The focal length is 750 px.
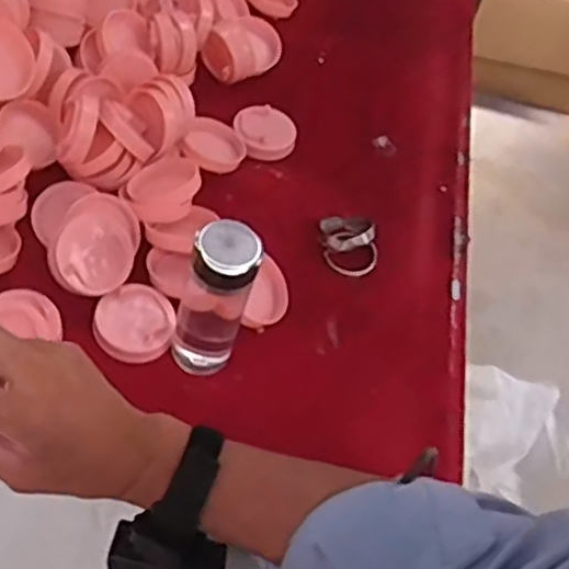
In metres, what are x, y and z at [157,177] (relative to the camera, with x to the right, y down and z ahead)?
(-0.173, -0.146, 0.992)

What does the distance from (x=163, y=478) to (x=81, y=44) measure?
832 millimetres

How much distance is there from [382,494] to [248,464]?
75 millimetres

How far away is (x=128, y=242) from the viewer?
89.4cm

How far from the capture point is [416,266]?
1068 millimetres

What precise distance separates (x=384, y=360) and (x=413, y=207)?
0.29 meters

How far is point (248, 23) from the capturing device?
126.8cm

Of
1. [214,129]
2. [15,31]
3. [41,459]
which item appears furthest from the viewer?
[214,129]

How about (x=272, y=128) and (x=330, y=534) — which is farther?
(x=272, y=128)

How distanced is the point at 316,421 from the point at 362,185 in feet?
1.31

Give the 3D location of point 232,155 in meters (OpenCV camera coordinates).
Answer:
(-0.078, -0.194, 1.105)

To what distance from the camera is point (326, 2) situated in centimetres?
144.2

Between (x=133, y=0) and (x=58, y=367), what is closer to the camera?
(x=58, y=367)

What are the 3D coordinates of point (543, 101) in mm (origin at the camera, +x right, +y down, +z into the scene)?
(881, -646, 2752)

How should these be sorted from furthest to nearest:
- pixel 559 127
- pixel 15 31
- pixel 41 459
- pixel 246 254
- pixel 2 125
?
1. pixel 559 127
2. pixel 2 125
3. pixel 15 31
4. pixel 246 254
5. pixel 41 459

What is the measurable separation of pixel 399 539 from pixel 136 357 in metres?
0.50

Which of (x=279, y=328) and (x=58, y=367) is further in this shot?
(x=279, y=328)

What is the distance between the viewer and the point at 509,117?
107.48 inches

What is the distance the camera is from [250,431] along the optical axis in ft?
2.93

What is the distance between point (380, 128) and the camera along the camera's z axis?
4.051 feet

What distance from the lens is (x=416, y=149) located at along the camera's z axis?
4.037ft

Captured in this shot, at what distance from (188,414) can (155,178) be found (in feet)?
1.05

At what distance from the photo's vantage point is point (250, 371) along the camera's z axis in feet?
2.98
